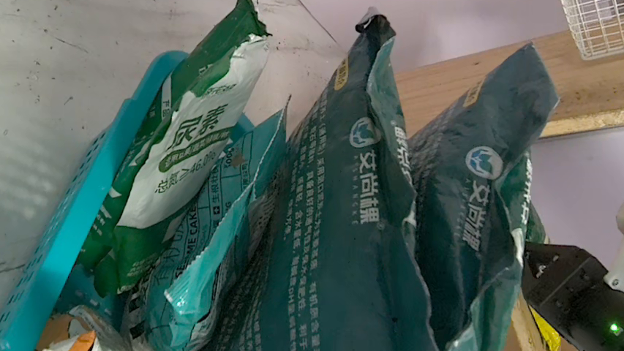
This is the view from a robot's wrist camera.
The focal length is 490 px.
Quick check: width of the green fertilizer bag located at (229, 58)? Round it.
5 centimetres

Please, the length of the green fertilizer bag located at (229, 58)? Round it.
21 centimetres

